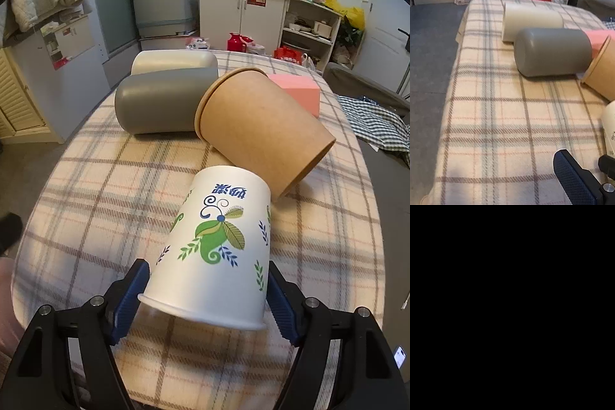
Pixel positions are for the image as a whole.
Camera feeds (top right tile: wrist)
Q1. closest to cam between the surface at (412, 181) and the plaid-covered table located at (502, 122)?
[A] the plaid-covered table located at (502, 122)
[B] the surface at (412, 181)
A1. A

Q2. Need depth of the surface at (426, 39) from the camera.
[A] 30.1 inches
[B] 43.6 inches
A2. B

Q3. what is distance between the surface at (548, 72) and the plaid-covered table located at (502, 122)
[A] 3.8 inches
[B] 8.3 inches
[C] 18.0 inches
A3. A

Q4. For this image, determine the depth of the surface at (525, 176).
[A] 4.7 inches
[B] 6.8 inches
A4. B

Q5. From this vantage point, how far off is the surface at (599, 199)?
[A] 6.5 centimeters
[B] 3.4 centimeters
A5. A

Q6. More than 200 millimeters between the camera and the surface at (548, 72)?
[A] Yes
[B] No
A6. A

